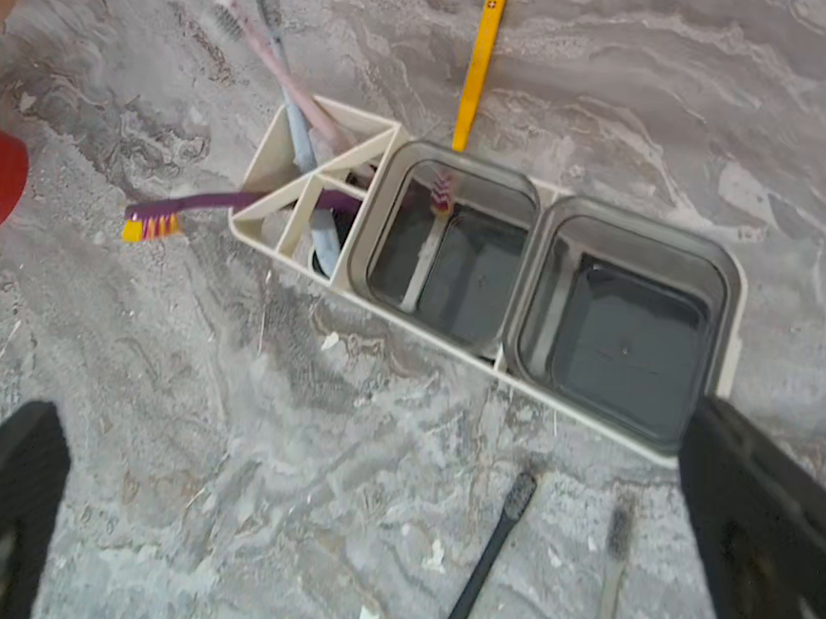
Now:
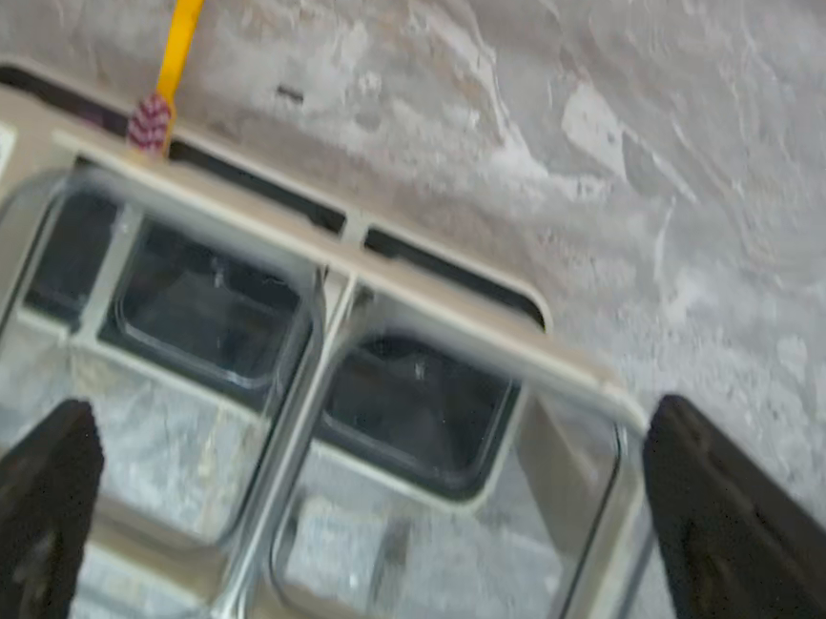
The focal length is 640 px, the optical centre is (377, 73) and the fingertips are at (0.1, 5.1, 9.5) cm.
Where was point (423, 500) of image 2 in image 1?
[642, 466]
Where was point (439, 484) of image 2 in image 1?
[649, 438]
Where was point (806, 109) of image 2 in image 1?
out of view
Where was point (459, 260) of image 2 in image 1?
[647, 266]
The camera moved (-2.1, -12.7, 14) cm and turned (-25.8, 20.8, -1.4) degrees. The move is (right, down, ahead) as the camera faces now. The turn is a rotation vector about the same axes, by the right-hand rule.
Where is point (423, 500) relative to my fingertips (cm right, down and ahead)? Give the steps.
Same point in image 1: (642, 466)
Lens distortion: small
With the camera's turn undone = (642, 466) rotated by (25.8, -20.8, 1.4) degrees = (370, 125)
Disparity in y = 125 − 500 = -375 px
Pixels from centre = 125 − 73 = 52 px
Depth = (focal length × move down − pixels from centre × move ahead) ÷ disparity = (640 × (-12.7) − 52 × 14) ÷ (-375) = (-8128 − 728) ÷ (-375) = -8856 ÷ (-375) = 23.6 cm
Right of the camera ≈ 1.7 cm
Down from the camera ≈ 14.7 cm
From the fingertips = (right, down, depth) − fingertips = (1.7, 14.7, 23.6) − (0.1, 5.1, 9.5) = (1.6, 9.6, 14.1) cm
Between the fingers? no
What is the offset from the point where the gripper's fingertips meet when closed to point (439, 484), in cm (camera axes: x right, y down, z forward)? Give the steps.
Same point in image 1: (649, 438)
Lens distortion: small
With the camera's turn undone = (649, 438) rotated by (25.8, -20.8, 1.4) degrees = (378, 104)
Disparity in y = 104 − 484 = -380 px
Pixels from centre = 104 − 73 = 31 px
Depth = (focal length × move down − pixels from centre × move ahead) ÷ disparity = (640 × (-12.7) − 31 × 14) ÷ (-380) = (-8128 − 434) ÷ (-380) = -8562 ÷ (-380) = 22.5 cm
Right of the camera ≈ 2.2 cm
Down from the camera ≈ 13.5 cm
From the fingertips = (right, down, depth) − fingertips = (2.2, 13.5, 22.5) − (0.1, 5.1, 9.5) = (2.1, 8.4, 13.0) cm
Between the fingers? no
